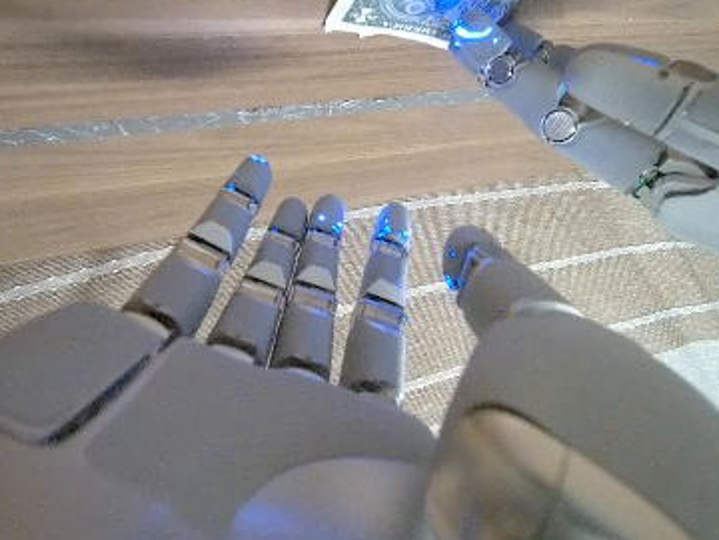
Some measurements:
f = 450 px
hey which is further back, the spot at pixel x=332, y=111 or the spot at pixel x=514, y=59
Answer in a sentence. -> Of the pair the spot at pixel x=332, y=111 and the spot at pixel x=514, y=59, the one farther out is the spot at pixel x=332, y=111.
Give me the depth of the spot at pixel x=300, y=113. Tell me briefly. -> The spot at pixel x=300, y=113 sits 10.8 inches from the camera.
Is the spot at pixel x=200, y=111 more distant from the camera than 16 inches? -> No
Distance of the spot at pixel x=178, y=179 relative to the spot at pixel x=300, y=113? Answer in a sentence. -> A string stretched from the spot at pixel x=300, y=113 to the spot at pixel x=178, y=179 would measure 4.5 inches.
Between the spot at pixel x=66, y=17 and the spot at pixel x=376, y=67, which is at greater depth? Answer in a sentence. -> Of the two, the spot at pixel x=66, y=17 and the spot at pixel x=376, y=67, the farther is the spot at pixel x=376, y=67.
